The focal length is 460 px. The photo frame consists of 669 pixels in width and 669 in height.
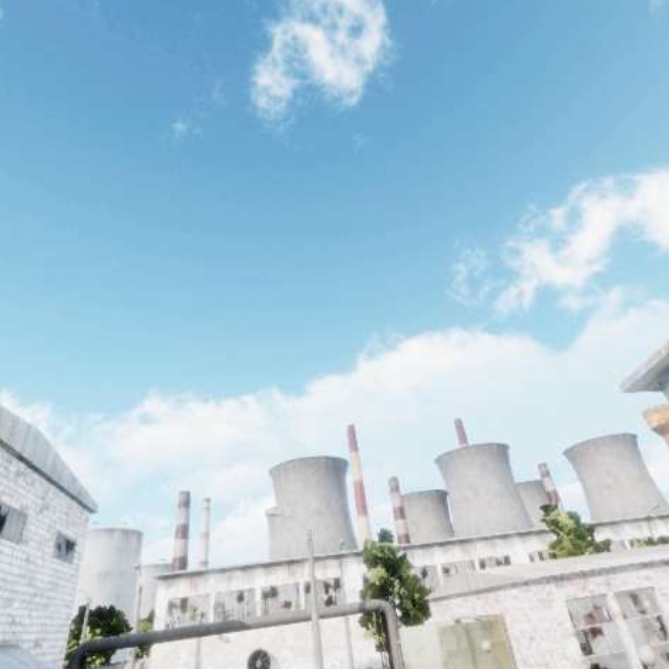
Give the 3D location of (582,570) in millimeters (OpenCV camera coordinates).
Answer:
(8996, 8342, 17295)

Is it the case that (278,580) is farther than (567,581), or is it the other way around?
(278,580)

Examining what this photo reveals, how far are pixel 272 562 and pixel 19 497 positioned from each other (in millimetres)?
32946

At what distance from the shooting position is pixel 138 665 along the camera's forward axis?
57060 mm

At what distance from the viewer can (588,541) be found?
33489 mm

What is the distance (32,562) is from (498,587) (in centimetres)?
1888

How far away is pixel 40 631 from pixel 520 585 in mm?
19607

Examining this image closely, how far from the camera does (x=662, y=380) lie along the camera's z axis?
32.2ft

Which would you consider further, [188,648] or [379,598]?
[188,648]

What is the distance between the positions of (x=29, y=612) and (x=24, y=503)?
449 centimetres

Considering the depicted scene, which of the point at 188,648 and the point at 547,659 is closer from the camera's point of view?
the point at 547,659

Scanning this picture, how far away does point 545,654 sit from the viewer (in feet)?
54.8

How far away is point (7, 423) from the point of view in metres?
16.5

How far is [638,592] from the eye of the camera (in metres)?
19.6

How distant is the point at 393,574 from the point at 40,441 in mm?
22867

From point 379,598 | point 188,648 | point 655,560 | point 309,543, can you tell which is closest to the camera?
point 655,560

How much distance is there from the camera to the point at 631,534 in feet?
174

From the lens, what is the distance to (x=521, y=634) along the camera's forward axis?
18133 millimetres

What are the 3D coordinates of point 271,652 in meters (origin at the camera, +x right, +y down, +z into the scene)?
(-5.50, 27.49, 43.21)

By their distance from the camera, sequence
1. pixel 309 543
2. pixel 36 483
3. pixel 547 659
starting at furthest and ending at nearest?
pixel 309 543 > pixel 36 483 > pixel 547 659

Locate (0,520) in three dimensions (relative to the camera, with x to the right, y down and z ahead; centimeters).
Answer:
(-1740, 945, 2516)

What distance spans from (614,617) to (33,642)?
22233 mm

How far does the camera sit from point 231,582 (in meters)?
45.3
